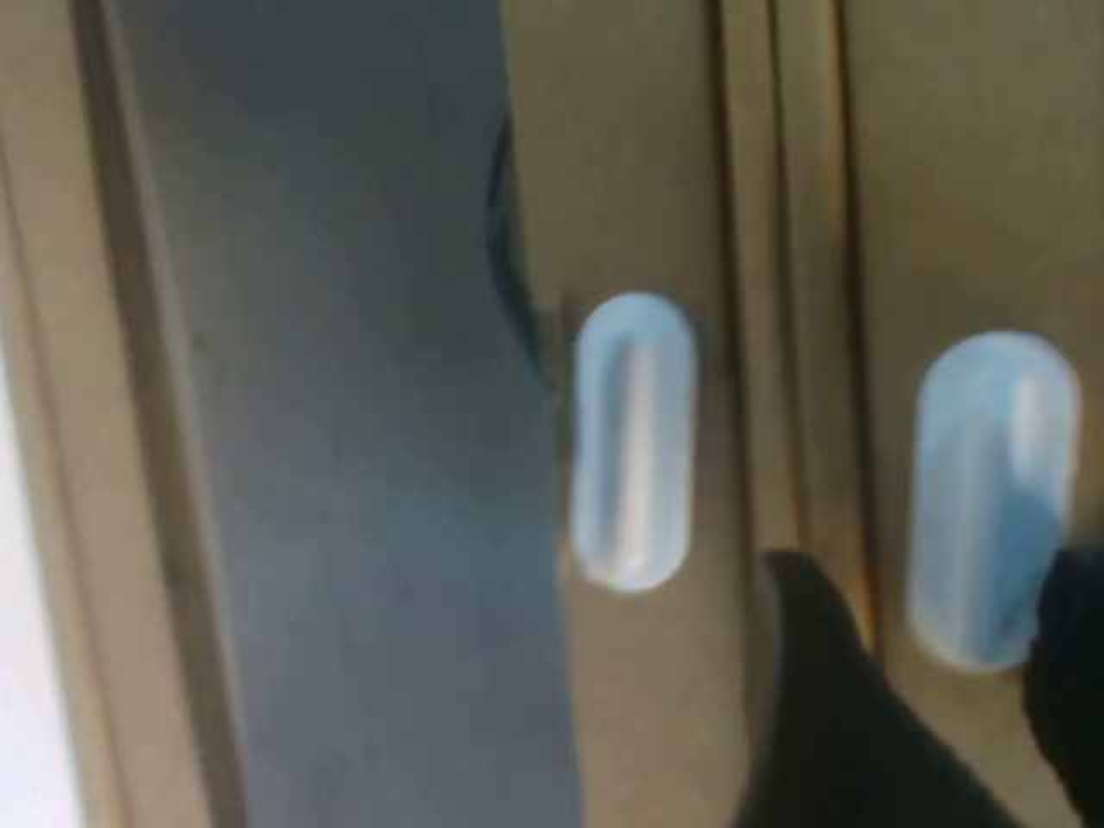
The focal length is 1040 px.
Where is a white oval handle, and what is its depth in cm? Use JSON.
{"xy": [633, 349], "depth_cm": 13.0}
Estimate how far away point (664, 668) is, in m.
0.14
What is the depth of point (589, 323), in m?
0.13
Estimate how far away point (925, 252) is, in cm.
11.6
